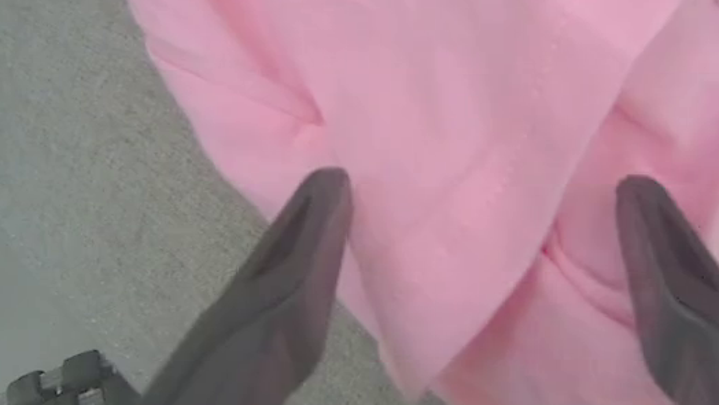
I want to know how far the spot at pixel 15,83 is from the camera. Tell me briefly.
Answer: Close to 225 millimetres.
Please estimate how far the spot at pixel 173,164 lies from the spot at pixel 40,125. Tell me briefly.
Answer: That's roughly 58 millimetres.
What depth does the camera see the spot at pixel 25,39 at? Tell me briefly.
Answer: It's about 228 millimetres away.
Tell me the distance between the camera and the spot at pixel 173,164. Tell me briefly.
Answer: About 182 millimetres.
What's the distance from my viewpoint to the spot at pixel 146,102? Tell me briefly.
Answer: About 192 millimetres from the camera.
